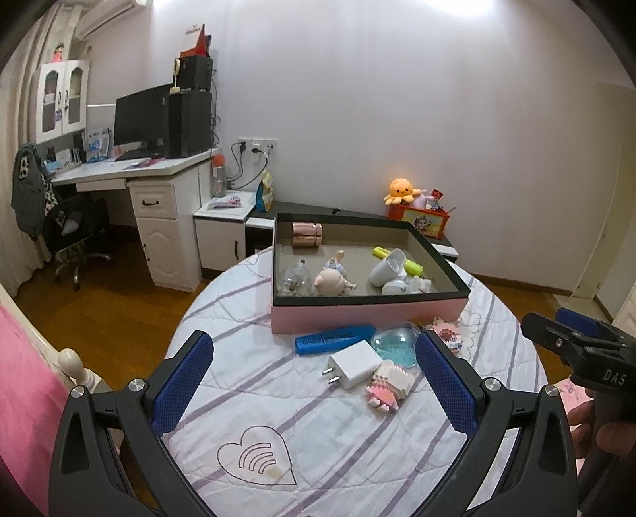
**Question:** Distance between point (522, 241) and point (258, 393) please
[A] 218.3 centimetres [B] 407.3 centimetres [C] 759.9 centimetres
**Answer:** A

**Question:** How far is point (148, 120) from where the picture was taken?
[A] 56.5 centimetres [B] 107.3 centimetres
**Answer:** B

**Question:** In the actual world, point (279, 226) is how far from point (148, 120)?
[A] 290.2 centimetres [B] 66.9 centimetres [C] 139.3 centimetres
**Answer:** C

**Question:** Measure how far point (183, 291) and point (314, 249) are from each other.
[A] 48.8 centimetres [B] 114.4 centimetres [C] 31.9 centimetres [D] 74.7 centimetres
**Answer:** B

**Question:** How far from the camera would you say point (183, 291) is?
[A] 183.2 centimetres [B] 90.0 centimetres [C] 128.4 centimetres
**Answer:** C

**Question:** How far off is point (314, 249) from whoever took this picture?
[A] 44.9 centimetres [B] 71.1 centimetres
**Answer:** A

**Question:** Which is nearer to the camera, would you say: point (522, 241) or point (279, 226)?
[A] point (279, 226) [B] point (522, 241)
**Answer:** A

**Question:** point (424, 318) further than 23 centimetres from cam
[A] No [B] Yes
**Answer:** B

